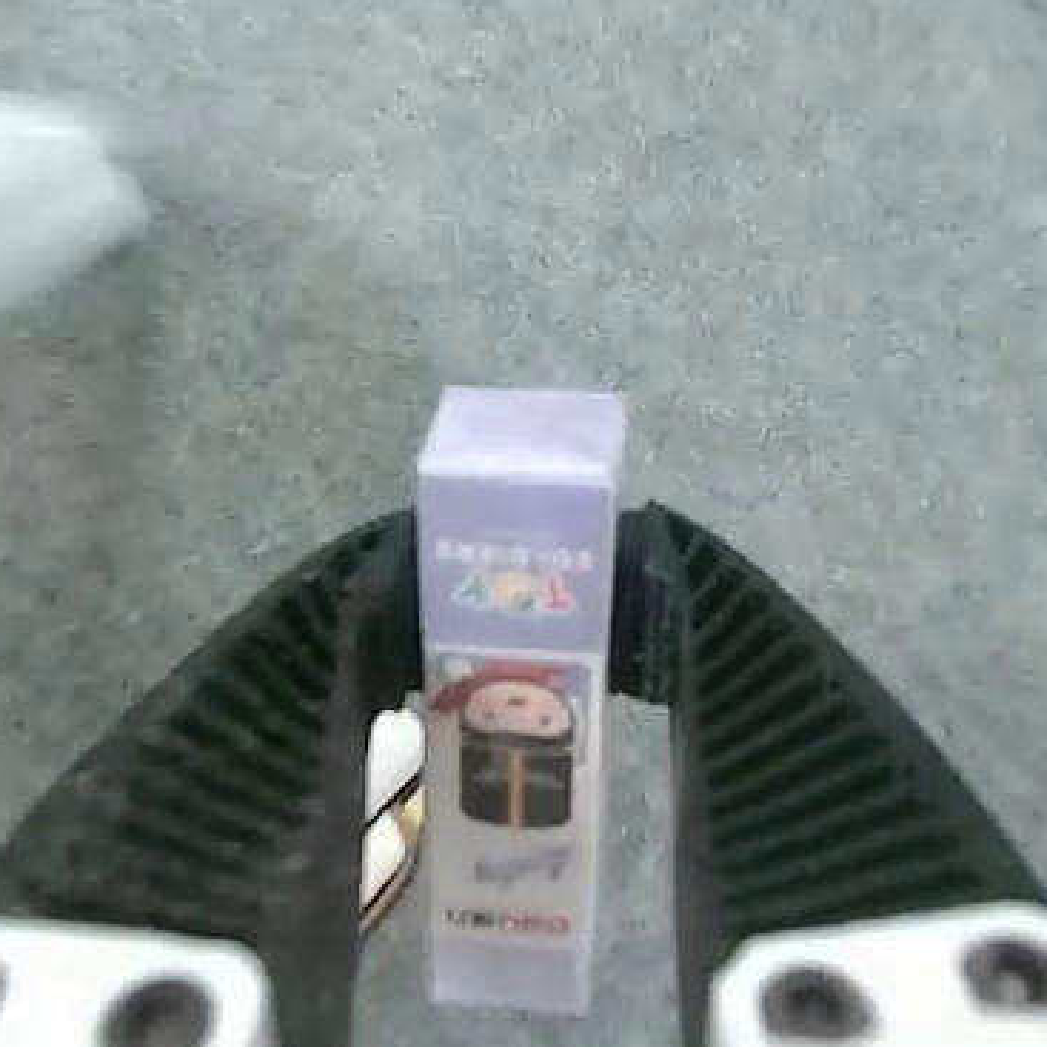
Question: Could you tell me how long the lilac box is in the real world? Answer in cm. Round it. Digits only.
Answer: 6

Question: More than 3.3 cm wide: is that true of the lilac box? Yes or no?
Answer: No

